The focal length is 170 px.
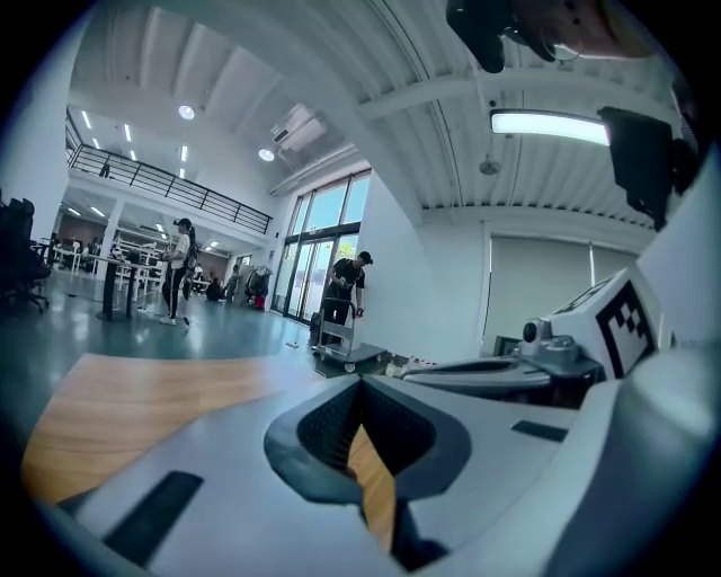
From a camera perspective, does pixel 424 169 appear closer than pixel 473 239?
Yes

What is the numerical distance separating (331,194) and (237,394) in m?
5.430

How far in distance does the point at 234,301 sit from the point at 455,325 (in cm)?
683.1

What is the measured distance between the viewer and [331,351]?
210.1cm

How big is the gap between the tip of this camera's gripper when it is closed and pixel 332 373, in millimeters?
2063

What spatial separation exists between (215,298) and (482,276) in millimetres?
7235

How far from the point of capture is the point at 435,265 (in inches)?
99.52

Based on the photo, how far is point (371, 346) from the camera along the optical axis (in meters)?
2.710

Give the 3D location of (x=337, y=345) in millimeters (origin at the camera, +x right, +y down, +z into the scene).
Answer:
(-320, 796, 2432)

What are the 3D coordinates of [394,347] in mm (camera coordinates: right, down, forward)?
(583, 917, 2665)

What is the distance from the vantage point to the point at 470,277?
2.215 m

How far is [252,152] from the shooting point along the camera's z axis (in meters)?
4.387

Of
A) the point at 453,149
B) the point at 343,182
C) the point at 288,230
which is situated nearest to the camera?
the point at 453,149

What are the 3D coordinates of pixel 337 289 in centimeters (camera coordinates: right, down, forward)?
(-31.8, -3.6, 247.1)

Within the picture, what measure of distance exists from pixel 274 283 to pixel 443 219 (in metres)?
5.222

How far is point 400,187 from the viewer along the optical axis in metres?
1.956

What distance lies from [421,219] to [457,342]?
2043 mm

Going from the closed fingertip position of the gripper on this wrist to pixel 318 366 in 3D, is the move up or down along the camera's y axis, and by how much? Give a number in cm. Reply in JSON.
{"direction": "down", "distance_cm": 90.9}

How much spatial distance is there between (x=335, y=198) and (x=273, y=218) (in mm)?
2921

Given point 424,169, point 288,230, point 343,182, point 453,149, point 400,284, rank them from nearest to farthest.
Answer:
1. point 453,149
2. point 424,169
3. point 400,284
4. point 343,182
5. point 288,230

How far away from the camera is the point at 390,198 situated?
3.174m

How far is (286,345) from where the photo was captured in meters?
2.619

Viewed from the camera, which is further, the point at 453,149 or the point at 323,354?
the point at 323,354

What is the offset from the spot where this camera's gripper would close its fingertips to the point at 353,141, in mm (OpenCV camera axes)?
(-65, -1513, 1223)

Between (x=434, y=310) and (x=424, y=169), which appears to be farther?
(x=434, y=310)

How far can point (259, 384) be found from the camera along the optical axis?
0.573m

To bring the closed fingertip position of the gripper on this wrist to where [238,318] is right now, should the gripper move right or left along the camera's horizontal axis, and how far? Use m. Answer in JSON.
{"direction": "left", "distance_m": 2.862}
